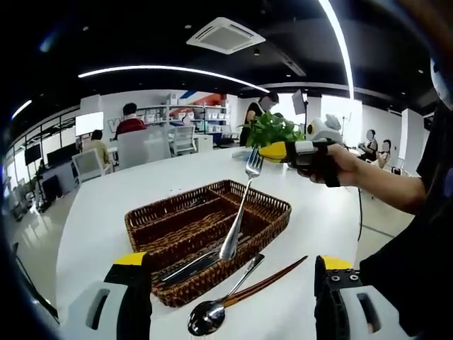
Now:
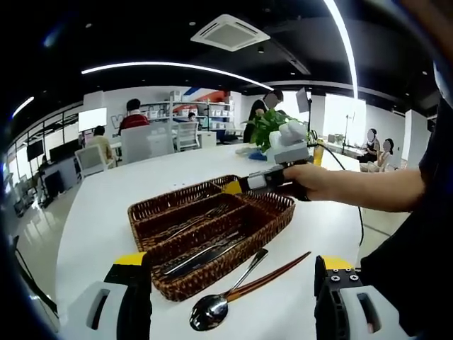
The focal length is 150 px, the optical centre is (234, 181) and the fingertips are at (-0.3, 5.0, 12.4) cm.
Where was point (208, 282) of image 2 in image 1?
[205, 288]
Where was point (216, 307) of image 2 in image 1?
[214, 312]
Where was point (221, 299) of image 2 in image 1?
[218, 305]
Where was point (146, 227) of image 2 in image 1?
[143, 233]
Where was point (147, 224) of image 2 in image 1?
[144, 230]
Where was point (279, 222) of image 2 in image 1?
[275, 228]
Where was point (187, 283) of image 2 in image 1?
[184, 290]
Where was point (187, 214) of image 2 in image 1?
[183, 220]
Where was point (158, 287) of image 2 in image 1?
[156, 294]
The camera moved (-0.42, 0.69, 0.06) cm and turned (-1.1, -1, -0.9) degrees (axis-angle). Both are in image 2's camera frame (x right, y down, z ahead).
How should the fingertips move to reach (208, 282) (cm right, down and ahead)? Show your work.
Match in image 1: (205, 288)
Lens distortion: too large to triangulate
Depth by eye ≈ 19.3 cm
Right of the camera ≈ -4.0 cm
Down from the camera ≈ 15.7 cm
From the fingertips = (right, down, depth) - fingertips = (-4.0, 15.7, 19.3) - (-0.3, 5.0, 12.4) = (-3.7, 10.7, 6.9) cm
Would closing now pinch that exact spot? no
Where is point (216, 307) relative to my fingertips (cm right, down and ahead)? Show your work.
Match in image 1: (214, 312)
Lens distortion: too large to triangulate
Depth by eye ≈ 15.2 cm
Right of the camera ≈ -2.4 cm
Down from the camera ≈ 17.3 cm
From the fingertips = (right, down, depth) - fingertips = (-2.4, 17.3, 15.2) - (-0.3, 5.0, 12.4) = (-2.1, 12.3, 2.8) cm
Would closing now pinch that exact spot? no
